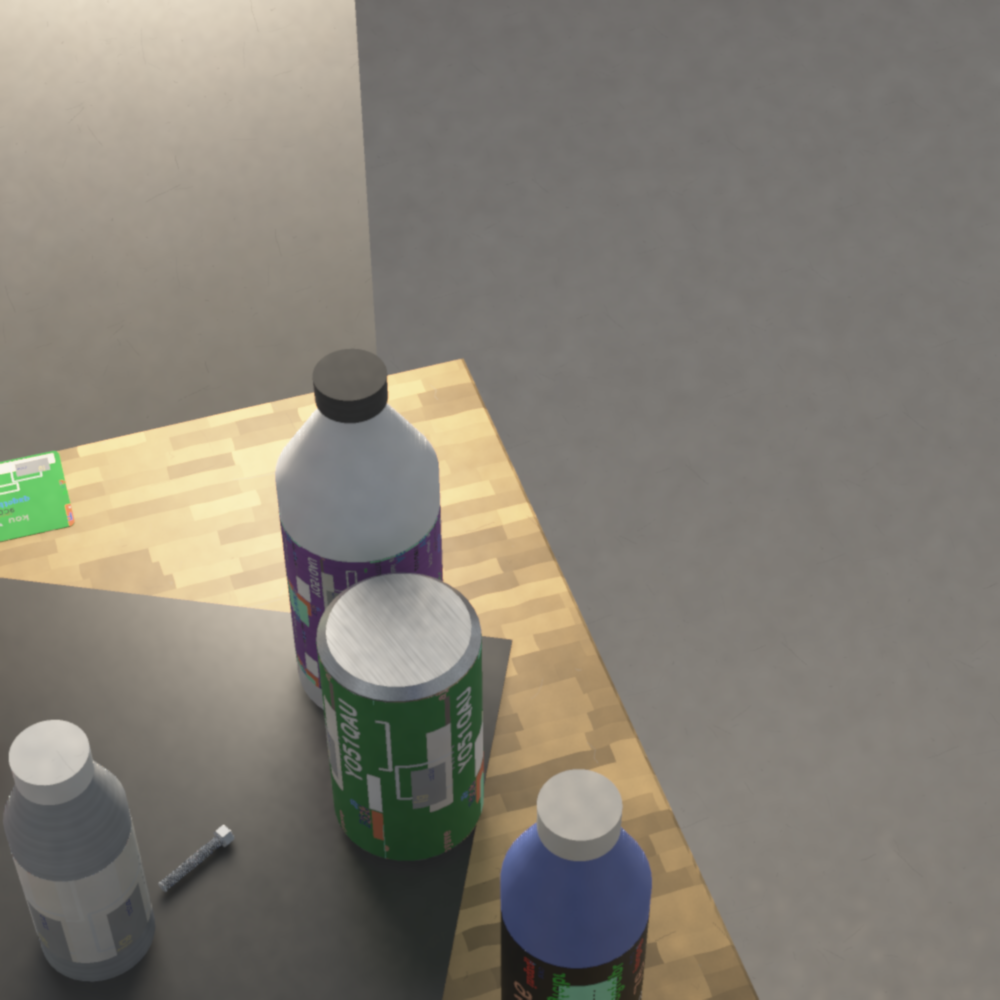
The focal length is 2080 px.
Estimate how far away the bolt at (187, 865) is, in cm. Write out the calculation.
Physical size ≈ 3.8 cm
Edge pixels: (161, 888), (230, 830)
Size in pixels = √((230 − 161)² + (888 − 830)²) = 90 px
Distance from the camera = focal length × physical size / size in pixels = 2080 × 3.8 / 90 = 87.8 cm
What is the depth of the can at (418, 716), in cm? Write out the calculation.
Physical size ≈ 6.4 cm
Edge pixels: (325, 718), (482, 716)
Size in pixels = √((482 − 325)² + (718 − 716)²) = 157 px
Distance from the camera = focal length × physical size / size in pixels = 2080 × 6.4 / 157 = 84.8 cm
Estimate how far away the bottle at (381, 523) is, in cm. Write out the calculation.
Physical size ≈ 6.8 cm
Edge pixels: (281, 534), (440, 517)
Size in pixels = √((440 − 281)² + (534 − 517)²) = 160 px
Distance from the camera = focal length × physical size / size in pixels = 2080 × 6.8 / 160 = 88.4 cm
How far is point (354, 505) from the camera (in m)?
0.849
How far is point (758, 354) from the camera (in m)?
2.453
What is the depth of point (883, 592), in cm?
220.5
